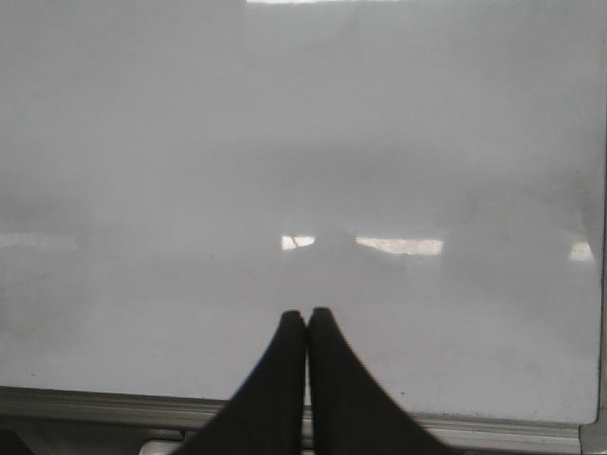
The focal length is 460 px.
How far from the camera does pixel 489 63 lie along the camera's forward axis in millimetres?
276

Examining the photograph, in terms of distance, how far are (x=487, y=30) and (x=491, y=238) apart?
4.81 inches

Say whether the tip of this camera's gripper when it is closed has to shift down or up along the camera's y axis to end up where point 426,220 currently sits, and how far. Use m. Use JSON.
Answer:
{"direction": "up", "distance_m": 0.030}

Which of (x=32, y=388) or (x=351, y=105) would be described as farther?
(x=32, y=388)

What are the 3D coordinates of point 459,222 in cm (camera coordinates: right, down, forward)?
(9.2, 0.3, 28.1)

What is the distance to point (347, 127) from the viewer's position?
0.283 m

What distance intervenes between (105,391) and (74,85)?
0.640 ft

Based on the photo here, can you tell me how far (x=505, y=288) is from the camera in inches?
11.04

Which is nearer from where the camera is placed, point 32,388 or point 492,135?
point 492,135

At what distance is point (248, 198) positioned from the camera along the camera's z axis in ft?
0.950

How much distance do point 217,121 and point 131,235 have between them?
91 mm

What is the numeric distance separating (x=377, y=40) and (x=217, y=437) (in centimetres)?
26.0

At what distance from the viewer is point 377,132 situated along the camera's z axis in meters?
0.282

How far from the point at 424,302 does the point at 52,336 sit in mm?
237

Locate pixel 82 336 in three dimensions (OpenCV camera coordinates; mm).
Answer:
(-144, 76, 300)

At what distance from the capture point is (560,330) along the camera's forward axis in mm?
279

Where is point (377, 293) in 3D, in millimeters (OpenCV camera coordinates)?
(43, 47, 286)

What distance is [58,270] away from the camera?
0.984 ft

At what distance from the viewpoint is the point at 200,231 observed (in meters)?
0.292

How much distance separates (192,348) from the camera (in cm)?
29.5

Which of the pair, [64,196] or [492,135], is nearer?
[492,135]

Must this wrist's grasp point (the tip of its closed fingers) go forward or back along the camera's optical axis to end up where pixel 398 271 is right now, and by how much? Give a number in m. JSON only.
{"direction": "forward", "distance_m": 0.167}

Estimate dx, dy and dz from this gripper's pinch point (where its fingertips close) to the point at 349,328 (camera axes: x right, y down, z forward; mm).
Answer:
(25, 37, 171)

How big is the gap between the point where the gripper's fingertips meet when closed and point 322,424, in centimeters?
4.9

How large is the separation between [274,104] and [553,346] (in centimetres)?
22.2
